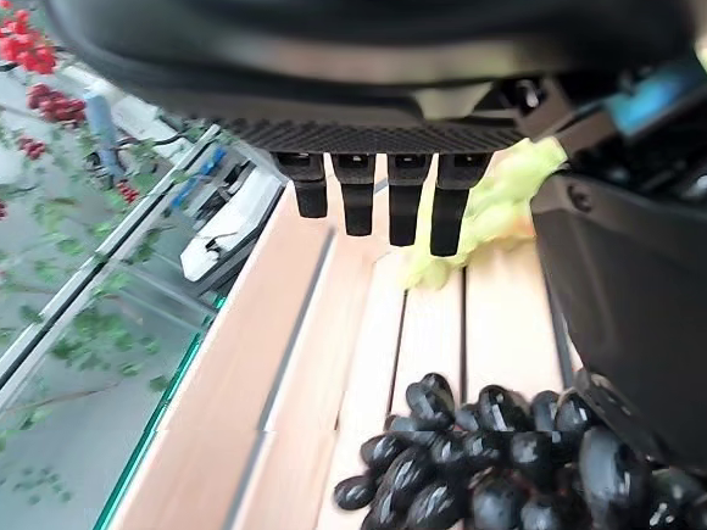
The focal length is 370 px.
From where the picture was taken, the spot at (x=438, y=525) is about 17 centimeters away.
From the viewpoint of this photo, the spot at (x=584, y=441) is 12 centimeters away.
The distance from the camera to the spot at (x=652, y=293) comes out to 7 centimeters.
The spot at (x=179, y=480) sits 21 centimeters from the camera.
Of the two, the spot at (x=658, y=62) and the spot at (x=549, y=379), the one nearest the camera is the spot at (x=658, y=62).
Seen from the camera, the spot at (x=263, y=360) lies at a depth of 28 centimeters.
